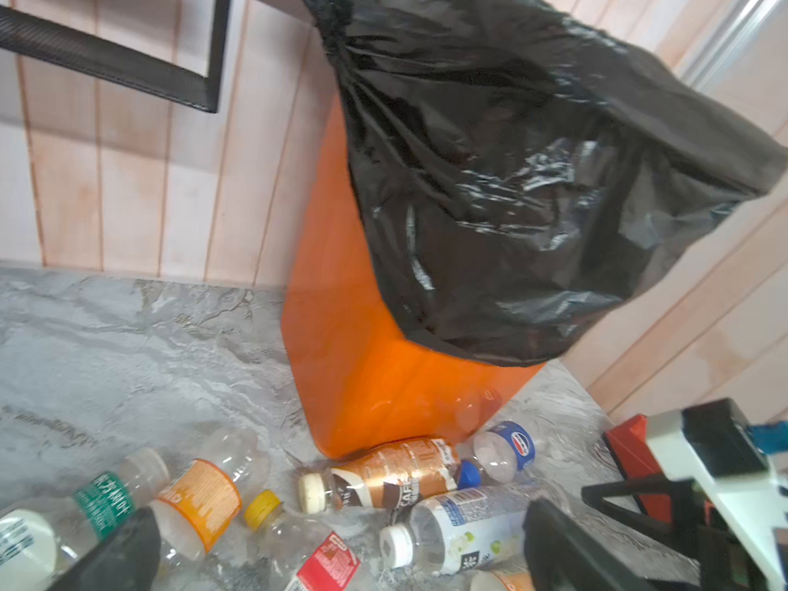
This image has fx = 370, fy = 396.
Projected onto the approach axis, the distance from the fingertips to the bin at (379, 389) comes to 8.2 in.
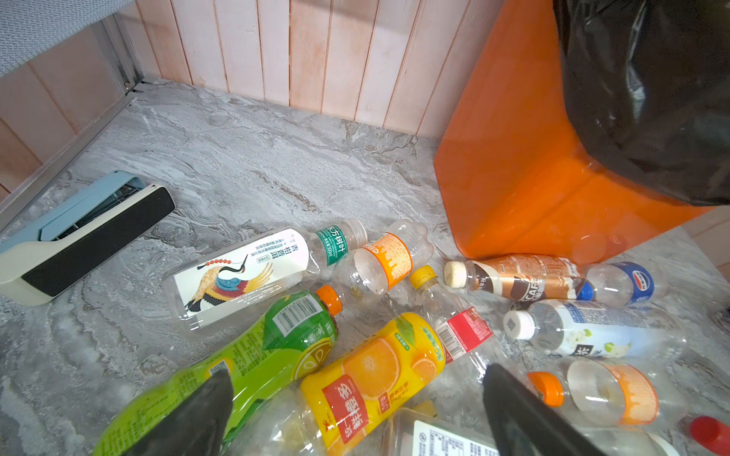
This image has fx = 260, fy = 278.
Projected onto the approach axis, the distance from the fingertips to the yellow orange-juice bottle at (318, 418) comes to 2.0 in.
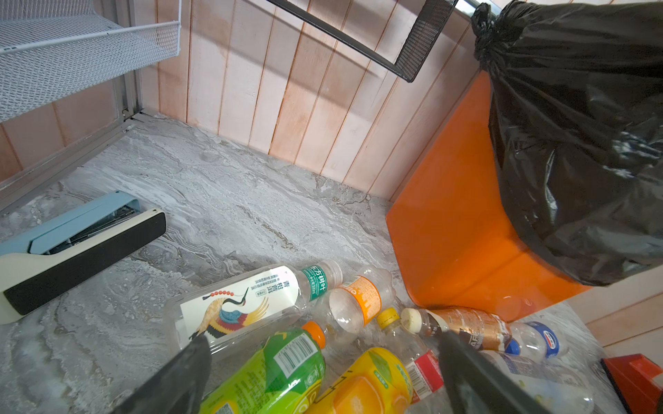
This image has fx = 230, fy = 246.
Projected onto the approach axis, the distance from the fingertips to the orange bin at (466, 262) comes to 7.9 in.
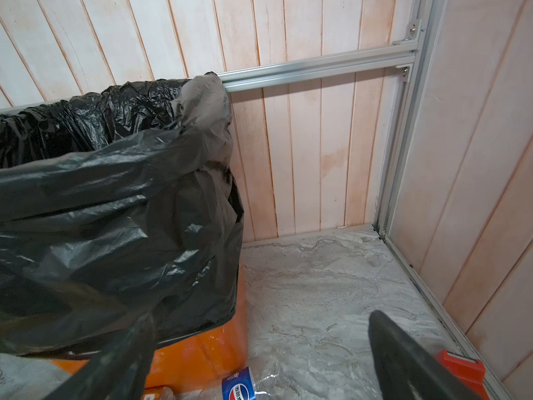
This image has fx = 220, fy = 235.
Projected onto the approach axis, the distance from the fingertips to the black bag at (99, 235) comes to 2.7 in.
